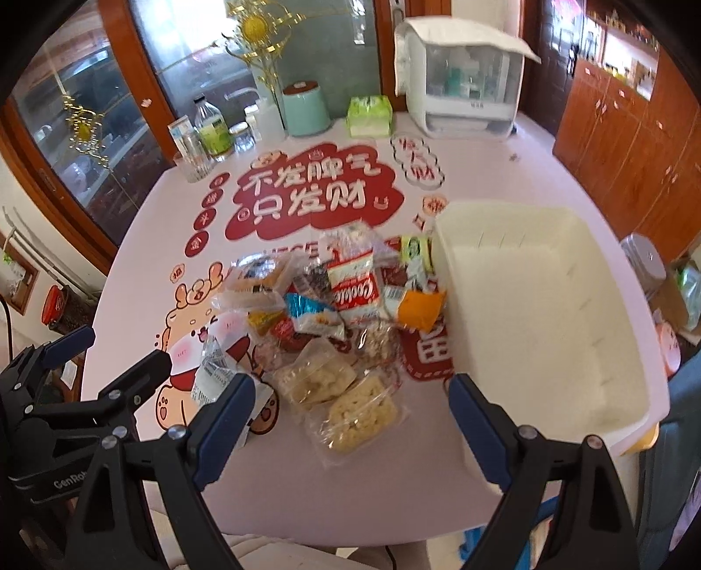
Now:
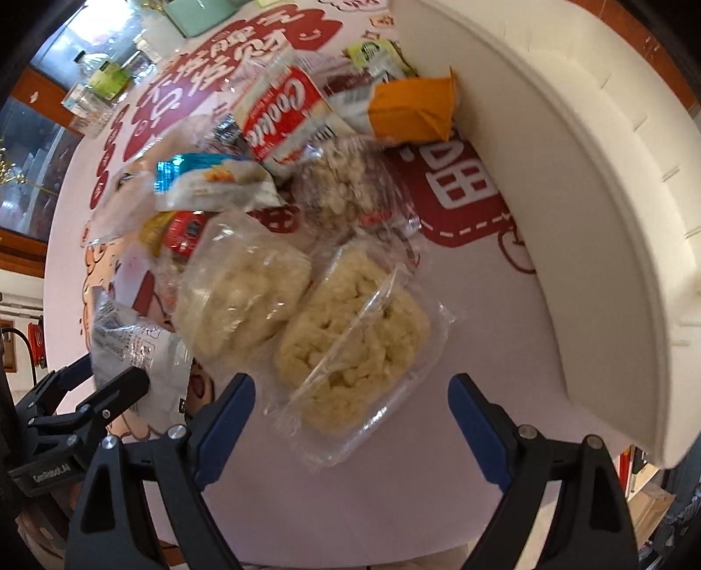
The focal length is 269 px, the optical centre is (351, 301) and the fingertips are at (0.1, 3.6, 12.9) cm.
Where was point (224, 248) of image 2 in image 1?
[319, 356]
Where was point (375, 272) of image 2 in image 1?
[380, 386]
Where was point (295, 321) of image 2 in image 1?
[342, 397]
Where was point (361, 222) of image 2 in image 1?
[380, 362]
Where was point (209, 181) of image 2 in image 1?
[317, 321]
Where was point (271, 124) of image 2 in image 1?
[350, 296]
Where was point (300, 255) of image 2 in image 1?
[353, 371]
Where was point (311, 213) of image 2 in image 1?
[359, 351]
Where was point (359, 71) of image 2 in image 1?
[403, 265]
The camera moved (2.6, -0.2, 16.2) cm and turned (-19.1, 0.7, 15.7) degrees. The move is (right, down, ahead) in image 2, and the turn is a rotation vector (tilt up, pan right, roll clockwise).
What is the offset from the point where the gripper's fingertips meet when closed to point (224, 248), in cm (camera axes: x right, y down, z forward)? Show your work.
Same point in image 1: (319, 356)
Lens distortion: too large to triangulate
Depth by eye ~ 11.3 cm
Right of the camera ~ -5.9 cm
Down from the camera ~ -2.5 cm
From the fingertips = (right, down, depth) - fingertips = (-5.9, -2.5, 11.3) - (0.1, 3.6, 12.9) = (-6.0, -6.1, -1.6) cm
Would the fingertips close on that exact spot? no
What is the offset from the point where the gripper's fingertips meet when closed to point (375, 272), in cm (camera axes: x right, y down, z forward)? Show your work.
Same point in image 1: (380, 386)
Lens distortion: too large to triangulate
Depth by eye ~ 11.2 cm
Right of the camera = (x - centre x) * depth / focal length = (375 - 351) * 11.2 / 269 = 1.0 cm
Down from the camera = (y - centre y) * depth / focal length = (272 - 301) * 11.2 / 269 = -1.2 cm
From the fingertips = (right, down, depth) - fingertips = (1.0, -1.2, 11.2) - (0.1, 3.6, 12.9) = (0.9, -4.8, -1.7) cm
Would the fingertips close on that exact spot? no
